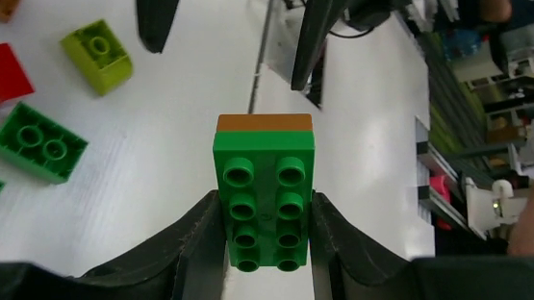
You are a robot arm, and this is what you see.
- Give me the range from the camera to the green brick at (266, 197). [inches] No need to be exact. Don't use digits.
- five inches
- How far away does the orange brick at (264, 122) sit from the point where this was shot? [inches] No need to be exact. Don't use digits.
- five inches
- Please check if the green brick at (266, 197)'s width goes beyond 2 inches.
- nope
